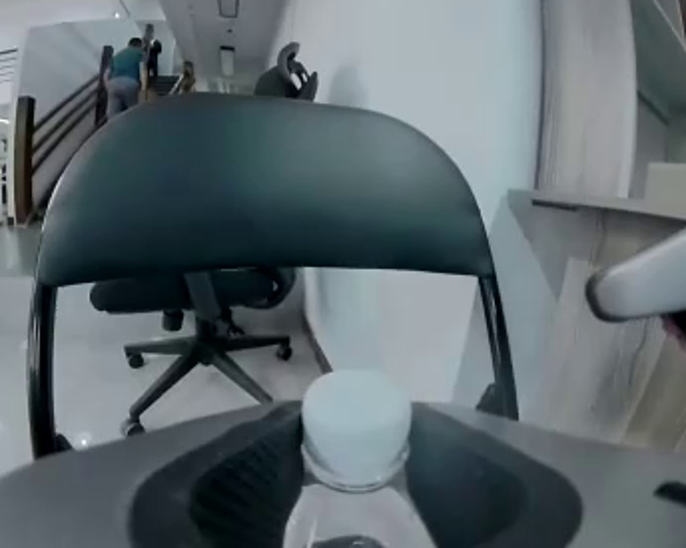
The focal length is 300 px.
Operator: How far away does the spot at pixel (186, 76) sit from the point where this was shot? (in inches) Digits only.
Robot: 150.3
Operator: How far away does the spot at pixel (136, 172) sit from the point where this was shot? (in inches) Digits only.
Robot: 8.6
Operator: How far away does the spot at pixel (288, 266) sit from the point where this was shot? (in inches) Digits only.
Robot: 10.8
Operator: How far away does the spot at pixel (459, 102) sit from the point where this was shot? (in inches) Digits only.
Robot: 15.5
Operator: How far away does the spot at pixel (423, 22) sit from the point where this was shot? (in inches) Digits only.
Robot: 17.4
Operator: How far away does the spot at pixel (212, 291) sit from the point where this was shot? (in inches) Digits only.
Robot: 27.1
